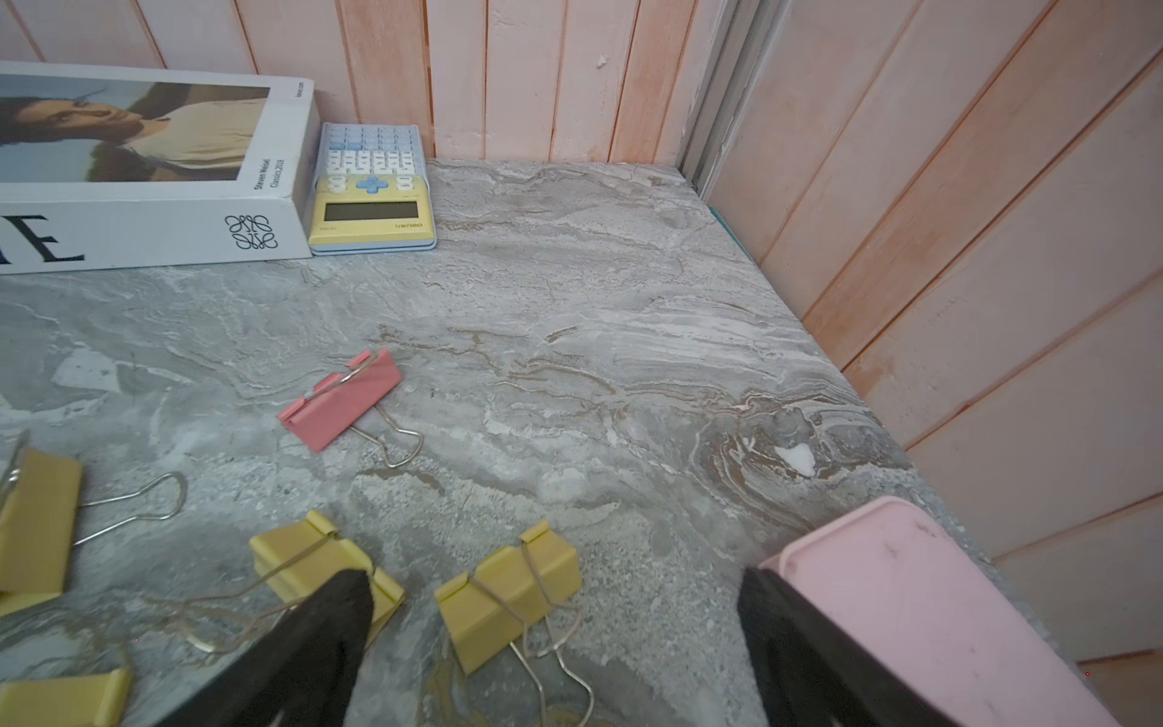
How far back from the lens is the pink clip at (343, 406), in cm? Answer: roughly 19.2 cm
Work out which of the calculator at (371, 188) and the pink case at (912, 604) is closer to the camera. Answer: the pink case
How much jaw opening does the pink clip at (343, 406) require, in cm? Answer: roughly 2.3 cm
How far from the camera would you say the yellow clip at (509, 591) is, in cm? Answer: roughly 14.8 cm
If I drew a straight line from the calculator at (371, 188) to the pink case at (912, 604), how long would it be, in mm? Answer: roughly 369 mm
